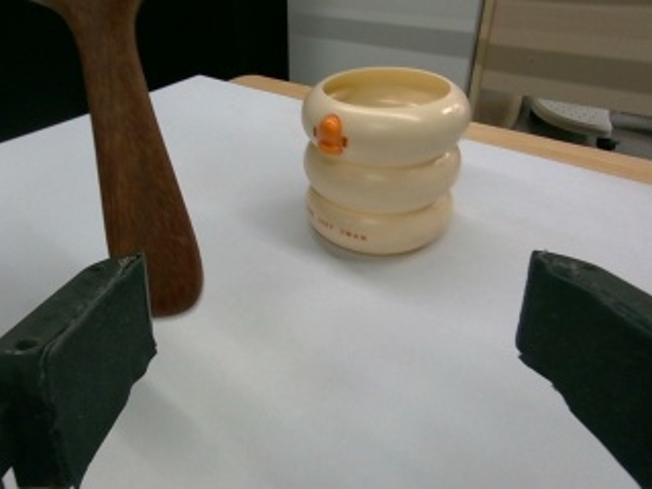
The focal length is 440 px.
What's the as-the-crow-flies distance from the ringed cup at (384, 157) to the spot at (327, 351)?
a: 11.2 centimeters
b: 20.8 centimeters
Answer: a
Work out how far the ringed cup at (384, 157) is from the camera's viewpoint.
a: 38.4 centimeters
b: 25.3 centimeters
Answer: b
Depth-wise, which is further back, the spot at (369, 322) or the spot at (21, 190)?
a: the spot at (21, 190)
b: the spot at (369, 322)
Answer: a
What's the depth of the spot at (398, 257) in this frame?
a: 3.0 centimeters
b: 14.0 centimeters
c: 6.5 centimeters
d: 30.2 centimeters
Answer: d
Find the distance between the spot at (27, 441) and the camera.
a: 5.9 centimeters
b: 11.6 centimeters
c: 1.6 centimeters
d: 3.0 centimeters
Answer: a
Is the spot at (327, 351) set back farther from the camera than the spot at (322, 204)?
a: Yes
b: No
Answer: b
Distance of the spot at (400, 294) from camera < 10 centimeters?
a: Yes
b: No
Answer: b
